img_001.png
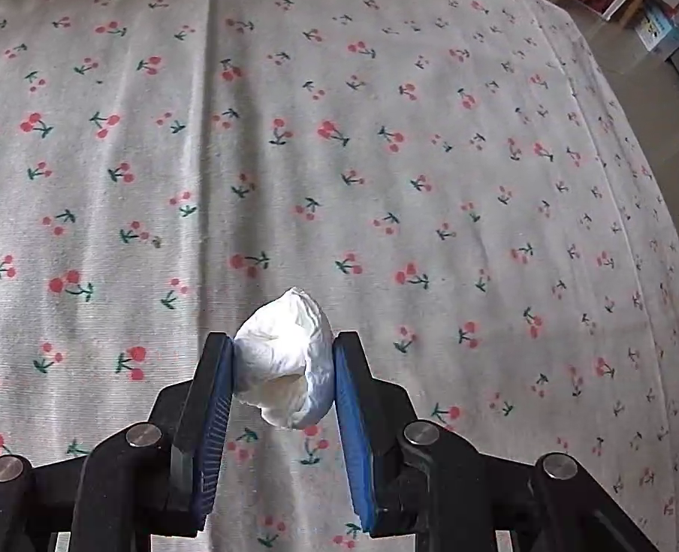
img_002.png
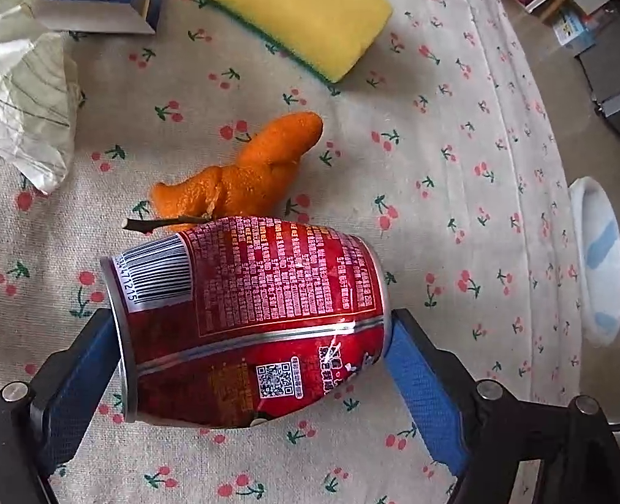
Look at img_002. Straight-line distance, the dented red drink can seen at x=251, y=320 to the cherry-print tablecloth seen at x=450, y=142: 172 mm.
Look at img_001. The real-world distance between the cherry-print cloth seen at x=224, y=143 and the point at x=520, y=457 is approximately 215 mm.
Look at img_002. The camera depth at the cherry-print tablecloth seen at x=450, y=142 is 211 mm.
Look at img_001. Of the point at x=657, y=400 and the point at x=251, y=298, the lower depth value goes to the point at x=251, y=298.
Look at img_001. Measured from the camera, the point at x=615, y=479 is 225 mm away.
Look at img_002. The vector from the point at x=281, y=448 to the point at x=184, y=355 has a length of 76 mm.
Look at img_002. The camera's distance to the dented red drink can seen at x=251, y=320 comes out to 101 mm.
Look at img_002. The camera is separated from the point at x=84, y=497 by 102 mm.
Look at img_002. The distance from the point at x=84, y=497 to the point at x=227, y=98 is 181 mm.
